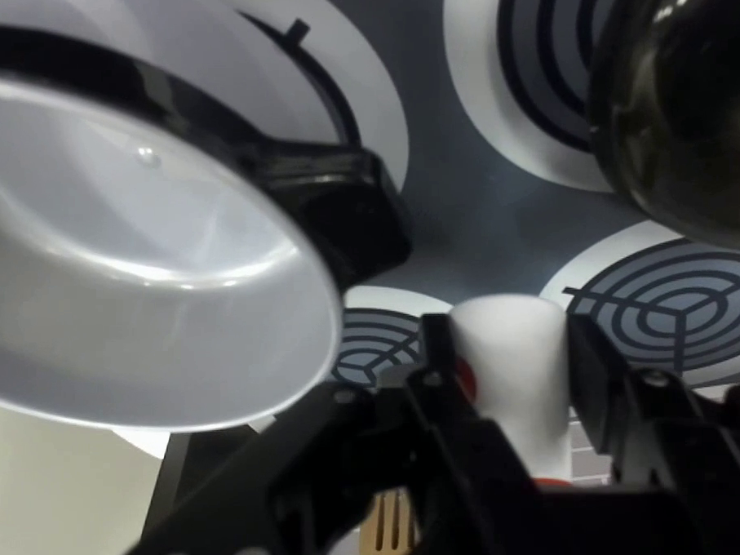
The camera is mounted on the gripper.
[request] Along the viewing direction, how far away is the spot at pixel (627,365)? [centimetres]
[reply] approx. 13.3 cm
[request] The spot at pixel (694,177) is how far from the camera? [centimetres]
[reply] approx. 12.9 cm
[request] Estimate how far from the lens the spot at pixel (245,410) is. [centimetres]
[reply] approx. 19.3 cm
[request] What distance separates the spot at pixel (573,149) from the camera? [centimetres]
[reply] approx. 17.3 cm
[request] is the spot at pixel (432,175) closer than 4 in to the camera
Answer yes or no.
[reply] no
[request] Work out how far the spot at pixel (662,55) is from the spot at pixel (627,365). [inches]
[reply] approx. 2.6 in
